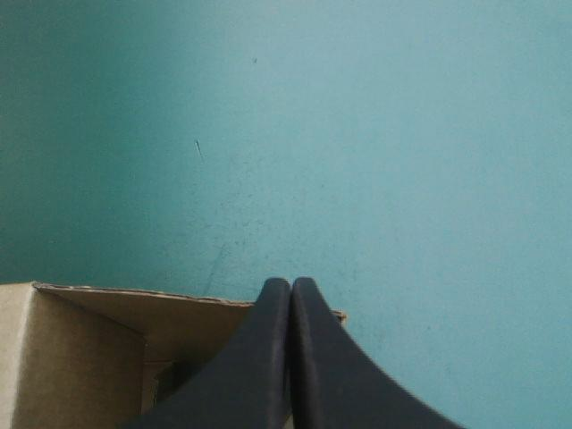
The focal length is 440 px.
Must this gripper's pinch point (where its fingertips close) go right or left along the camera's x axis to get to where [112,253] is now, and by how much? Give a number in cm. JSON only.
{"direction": "left", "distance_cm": 13.3}

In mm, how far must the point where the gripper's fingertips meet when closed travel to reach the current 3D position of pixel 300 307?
24

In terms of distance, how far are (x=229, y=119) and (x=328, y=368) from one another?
1.028 ft

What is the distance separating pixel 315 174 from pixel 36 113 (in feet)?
0.794

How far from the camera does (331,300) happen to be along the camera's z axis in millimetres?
322

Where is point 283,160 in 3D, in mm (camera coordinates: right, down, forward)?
(-1, -27, 358)

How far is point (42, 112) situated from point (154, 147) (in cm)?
10.3

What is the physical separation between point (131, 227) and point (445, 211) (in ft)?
0.794

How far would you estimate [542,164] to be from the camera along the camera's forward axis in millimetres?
346

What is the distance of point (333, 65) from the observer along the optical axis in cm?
38.4

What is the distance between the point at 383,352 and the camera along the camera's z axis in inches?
12.19

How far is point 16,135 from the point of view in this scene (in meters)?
0.371

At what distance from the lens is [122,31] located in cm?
40.1

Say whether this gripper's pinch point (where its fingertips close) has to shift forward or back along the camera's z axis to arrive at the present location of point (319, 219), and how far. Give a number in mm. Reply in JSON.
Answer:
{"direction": "forward", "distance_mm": 219}

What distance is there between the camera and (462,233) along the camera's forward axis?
1.093 ft

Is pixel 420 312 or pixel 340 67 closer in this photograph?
pixel 420 312

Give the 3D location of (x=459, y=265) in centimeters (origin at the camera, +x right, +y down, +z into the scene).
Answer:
(12.8, 5.3, 32.6)

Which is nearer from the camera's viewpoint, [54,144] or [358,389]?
[358,389]

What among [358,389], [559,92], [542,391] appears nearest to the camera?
[358,389]

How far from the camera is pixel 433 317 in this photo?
0.316m

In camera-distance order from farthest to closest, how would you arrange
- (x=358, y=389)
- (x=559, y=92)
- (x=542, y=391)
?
(x=559, y=92)
(x=542, y=391)
(x=358, y=389)

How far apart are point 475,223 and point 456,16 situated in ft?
0.614

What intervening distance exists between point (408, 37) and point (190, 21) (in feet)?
0.640

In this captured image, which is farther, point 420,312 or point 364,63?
point 364,63

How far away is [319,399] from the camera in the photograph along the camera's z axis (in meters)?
0.067

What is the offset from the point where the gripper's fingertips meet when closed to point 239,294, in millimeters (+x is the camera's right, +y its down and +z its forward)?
(-35, 42, 203)

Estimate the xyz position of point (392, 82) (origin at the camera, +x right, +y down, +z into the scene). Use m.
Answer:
(0.091, -0.094, 0.376)
